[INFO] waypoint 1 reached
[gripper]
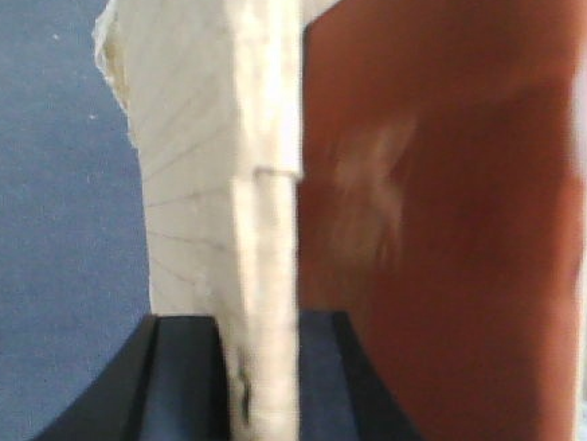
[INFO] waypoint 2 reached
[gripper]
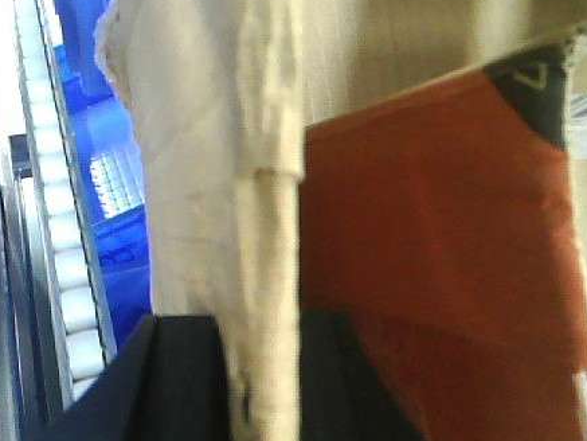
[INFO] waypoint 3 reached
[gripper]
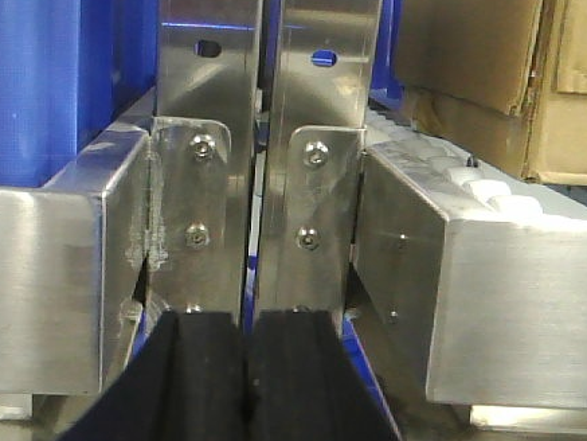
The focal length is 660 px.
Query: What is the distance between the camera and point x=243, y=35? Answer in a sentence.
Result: Looking through the camera, point x=243, y=35 is about 0.289 meters away.
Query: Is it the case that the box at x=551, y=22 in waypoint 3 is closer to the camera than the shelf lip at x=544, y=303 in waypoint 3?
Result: no
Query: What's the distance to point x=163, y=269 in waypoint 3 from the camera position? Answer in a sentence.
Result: The distance between the lens and point x=163, y=269 in waypoint 3 is 0.323 meters.
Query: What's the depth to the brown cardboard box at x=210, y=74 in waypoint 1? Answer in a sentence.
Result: The camera depth at the brown cardboard box at x=210, y=74 in waypoint 1 is 0.094 meters.
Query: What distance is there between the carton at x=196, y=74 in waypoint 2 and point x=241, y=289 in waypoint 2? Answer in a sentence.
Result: The vector from the carton at x=196, y=74 in waypoint 2 to point x=241, y=289 in waypoint 2 has a length of 0.041 meters.
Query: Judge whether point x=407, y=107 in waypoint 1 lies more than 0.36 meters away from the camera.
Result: no
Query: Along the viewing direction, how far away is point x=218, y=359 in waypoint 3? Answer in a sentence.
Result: Point x=218, y=359 in waypoint 3 appears at a camera distance of 0.092 meters.
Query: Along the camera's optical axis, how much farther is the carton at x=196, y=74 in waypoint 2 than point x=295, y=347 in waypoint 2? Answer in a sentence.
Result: The depth of the carton at x=196, y=74 in waypoint 2 minus the depth of point x=295, y=347 in waypoint 2 comes out to 0.023 meters.
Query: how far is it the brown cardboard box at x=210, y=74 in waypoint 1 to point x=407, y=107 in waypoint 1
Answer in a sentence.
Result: In the real scene, the brown cardboard box at x=210, y=74 in waypoint 1 and point x=407, y=107 in waypoint 1 are separated by 0.067 meters, point to point.
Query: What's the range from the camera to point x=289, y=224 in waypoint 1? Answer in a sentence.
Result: Relative to the camera, point x=289, y=224 in waypoint 1 sits at a depth of 0.083 meters.
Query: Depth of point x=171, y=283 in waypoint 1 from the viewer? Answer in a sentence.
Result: Along the camera's viewing axis, point x=171, y=283 in waypoint 1 is 0.156 meters out.
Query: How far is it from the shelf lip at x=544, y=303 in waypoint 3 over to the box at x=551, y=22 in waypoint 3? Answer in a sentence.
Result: The distance of the shelf lip at x=544, y=303 in waypoint 3 from the box at x=551, y=22 in waypoint 3 is about 0.161 meters.
